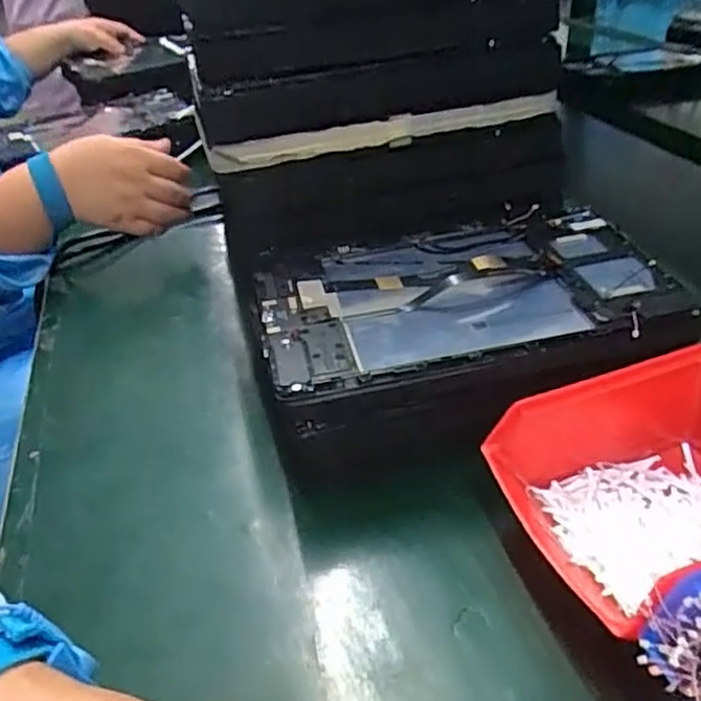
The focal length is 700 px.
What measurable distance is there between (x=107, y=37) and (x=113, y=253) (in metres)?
0.614

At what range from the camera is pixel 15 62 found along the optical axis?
1087mm

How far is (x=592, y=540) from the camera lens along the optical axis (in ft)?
1.073

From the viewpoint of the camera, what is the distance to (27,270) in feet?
2.007

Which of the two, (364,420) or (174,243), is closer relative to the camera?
(364,420)

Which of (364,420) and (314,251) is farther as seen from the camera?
(314,251)

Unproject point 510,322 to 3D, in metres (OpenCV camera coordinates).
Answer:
(0.089, -0.015, 0.391)

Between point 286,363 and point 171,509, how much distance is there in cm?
10.6

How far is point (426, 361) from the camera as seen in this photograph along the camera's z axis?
371 mm

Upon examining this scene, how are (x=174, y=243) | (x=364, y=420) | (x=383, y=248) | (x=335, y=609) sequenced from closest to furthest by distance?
(x=335, y=609), (x=364, y=420), (x=383, y=248), (x=174, y=243)

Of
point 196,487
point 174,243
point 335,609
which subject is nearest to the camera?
point 335,609

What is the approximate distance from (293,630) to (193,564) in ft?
0.220

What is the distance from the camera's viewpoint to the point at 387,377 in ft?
1.194

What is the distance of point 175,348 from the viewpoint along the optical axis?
0.550 m

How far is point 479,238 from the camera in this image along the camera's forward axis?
0.470 metres

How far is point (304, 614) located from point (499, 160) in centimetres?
32.8

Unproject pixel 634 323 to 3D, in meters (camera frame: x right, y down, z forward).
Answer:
(0.149, -0.014, 0.370)

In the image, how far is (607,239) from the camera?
457 mm

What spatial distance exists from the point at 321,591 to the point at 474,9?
357 millimetres

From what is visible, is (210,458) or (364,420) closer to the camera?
(364,420)

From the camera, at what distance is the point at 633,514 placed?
1.131 ft

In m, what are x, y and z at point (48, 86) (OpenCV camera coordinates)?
(-0.481, -0.421, 1.120)

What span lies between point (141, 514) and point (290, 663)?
0.429 ft
